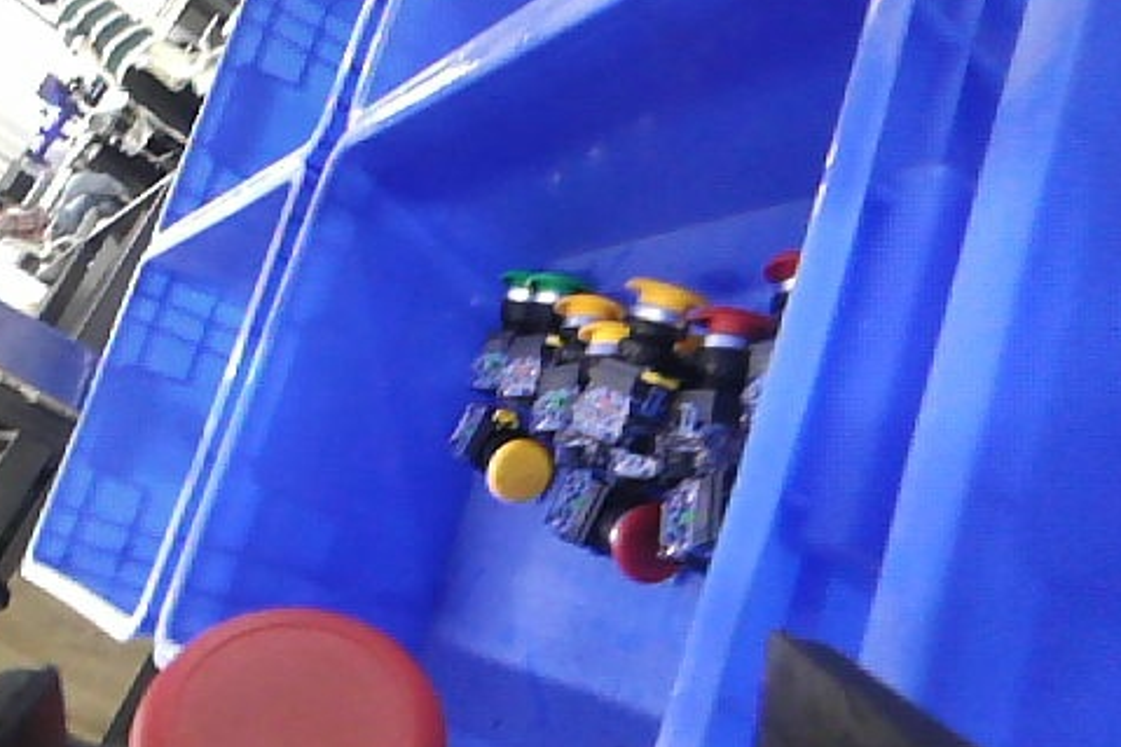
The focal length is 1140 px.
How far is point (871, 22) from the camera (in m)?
0.289
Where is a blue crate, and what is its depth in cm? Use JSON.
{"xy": [761, 111], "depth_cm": 48.5}
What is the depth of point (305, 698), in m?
0.146
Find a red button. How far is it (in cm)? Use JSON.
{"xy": [289, 743], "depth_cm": 14.3}
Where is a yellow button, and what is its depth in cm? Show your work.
Location: (518, 476)
Endpoints: (487, 470), (551, 470)
Size in the image = 551 − 487 = 64 px
Actual size ≈ 3.5 cm
Distance = focal length × actual size ÷ size in the image = 1140 × 3.5 ÷ 64 = 62.3 cm
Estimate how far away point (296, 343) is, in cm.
66.8
